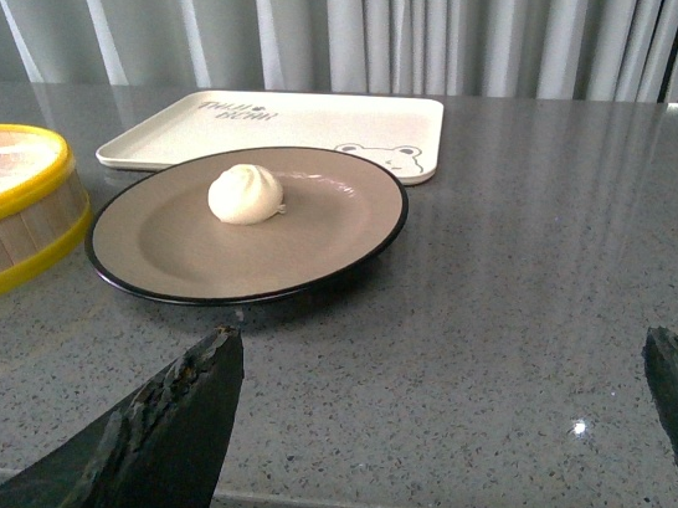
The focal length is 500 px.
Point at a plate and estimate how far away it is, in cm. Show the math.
Location: (157, 242)
Opposite edges: (87, 240), (406, 211)
Apparent span = √((406 − 87)² + (240 − 211)²) = 320 px
Physical span ≈ 21.4 cm
Distance = focal length × physical span ÷ apparent span = 500 × 21.4 ÷ 320 = 33.4 cm
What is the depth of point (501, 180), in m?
0.519
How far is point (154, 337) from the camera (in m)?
0.314
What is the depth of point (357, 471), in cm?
23.4
